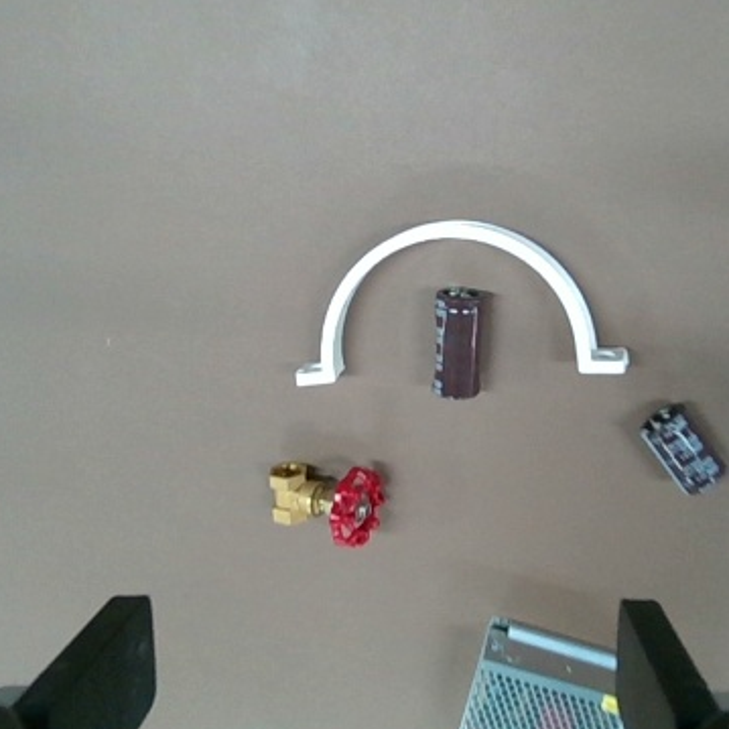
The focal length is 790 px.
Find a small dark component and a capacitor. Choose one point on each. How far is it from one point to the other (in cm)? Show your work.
Small dark component: at (681, 447), depth ≈ 44.8 cm
Capacitor: at (457, 342), depth ≈ 45.9 cm
Offset across the image ≈ 14.1 cm
Depth offset = 45.9 − 44.8 = 1.1 cm
Total distance = √(offset across the image² + depth offset²) = √(14.1² + 1.1²) = 14.1 cm
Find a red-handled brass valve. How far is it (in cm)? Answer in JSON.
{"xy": [338, 500], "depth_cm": 48.4}
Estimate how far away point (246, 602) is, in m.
0.570
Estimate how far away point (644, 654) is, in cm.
12.9
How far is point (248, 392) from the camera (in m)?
0.521
